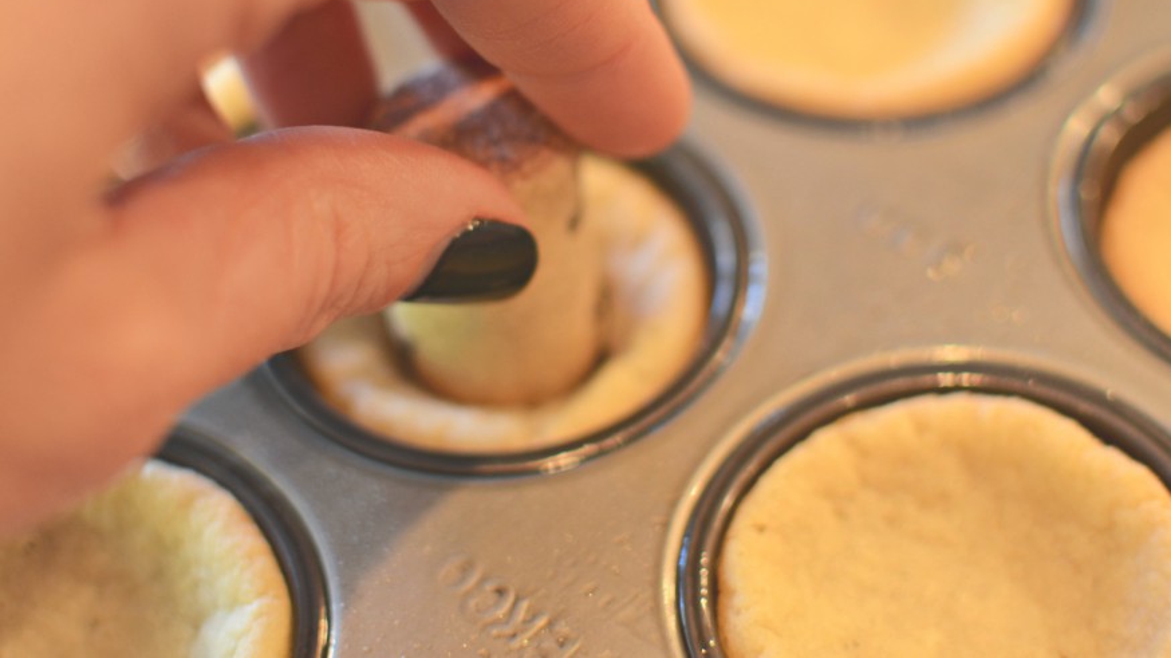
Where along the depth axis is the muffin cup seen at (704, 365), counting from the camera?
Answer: 6.7 in
